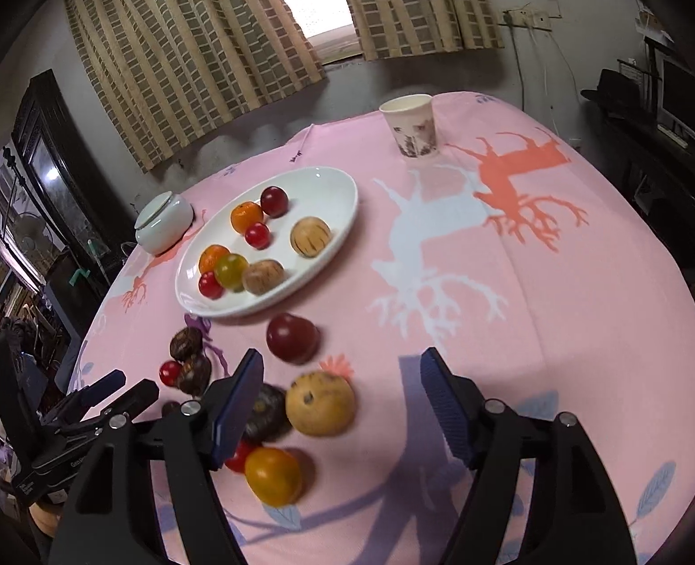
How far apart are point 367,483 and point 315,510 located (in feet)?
0.13

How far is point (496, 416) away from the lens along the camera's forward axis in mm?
67

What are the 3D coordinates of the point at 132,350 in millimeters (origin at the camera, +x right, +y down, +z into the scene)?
(-312, 99, 298)

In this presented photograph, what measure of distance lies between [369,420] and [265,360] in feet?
0.35

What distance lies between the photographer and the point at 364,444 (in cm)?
15.6

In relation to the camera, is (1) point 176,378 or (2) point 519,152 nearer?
(1) point 176,378

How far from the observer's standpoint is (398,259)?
0.24 meters

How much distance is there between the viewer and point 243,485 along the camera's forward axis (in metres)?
0.15

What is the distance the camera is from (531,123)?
30.9 cm

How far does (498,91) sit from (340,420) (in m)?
1.15

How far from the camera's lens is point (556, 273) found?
0.17 meters

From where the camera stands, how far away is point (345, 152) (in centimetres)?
42.0

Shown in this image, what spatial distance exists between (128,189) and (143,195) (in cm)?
12.4

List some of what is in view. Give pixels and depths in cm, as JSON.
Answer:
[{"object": "tan fruit", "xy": [321, 404], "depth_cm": 15.3}, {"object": "plum", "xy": [292, 338], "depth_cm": 19.6}]

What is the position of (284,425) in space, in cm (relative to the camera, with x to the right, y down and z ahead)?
(-4.5, 10.3, 17.4)

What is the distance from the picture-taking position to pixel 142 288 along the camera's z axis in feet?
1.30

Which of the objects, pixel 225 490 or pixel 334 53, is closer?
pixel 225 490

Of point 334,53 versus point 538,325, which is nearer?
point 538,325
